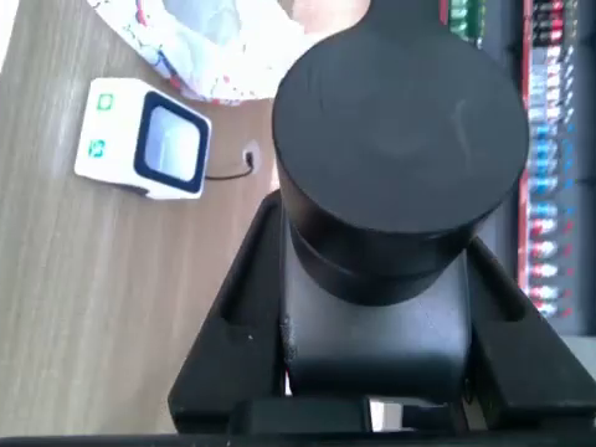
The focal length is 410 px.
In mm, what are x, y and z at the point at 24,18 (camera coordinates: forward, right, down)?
(342, -226, -170)

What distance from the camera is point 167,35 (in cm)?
43.9

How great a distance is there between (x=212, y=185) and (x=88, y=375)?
28.9 centimetres

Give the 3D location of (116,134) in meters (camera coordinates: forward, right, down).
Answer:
(0.380, -0.167, -0.082)

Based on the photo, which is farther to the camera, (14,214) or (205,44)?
(205,44)

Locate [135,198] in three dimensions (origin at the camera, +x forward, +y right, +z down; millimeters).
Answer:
(468, -184, -29)

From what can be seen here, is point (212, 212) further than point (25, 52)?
Yes

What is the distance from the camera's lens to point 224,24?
58.2 centimetres

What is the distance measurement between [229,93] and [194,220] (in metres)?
0.191

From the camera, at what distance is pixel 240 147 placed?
2.158 feet

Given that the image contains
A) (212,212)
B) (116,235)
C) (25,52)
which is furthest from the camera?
(212,212)

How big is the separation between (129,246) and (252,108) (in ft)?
1.107

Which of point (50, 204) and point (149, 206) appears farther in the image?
point (149, 206)

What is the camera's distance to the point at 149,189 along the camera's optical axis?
43.6cm

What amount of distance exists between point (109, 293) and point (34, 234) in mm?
107

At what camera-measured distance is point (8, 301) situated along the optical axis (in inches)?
13.81

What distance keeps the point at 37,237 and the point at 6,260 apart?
3.0 cm

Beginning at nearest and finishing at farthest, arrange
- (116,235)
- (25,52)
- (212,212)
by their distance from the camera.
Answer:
(25,52), (116,235), (212,212)

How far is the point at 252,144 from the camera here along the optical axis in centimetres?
69.4

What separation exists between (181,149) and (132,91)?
7.8cm

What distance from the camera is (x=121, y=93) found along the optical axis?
15.02 inches

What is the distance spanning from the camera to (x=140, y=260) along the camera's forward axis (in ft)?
1.577

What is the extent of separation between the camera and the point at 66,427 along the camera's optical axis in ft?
1.325
